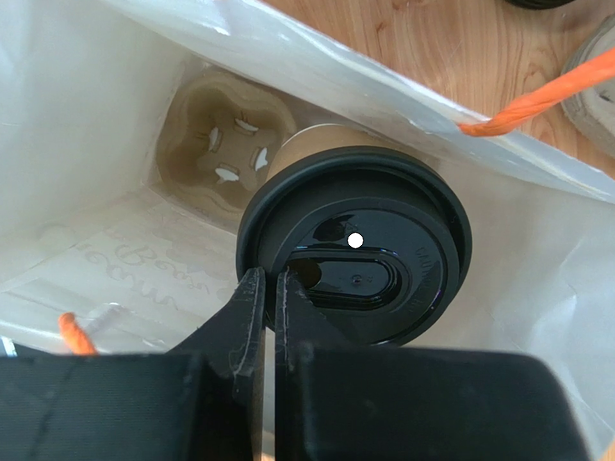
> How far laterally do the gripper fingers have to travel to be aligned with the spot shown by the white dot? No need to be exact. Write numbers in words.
right three centimetres
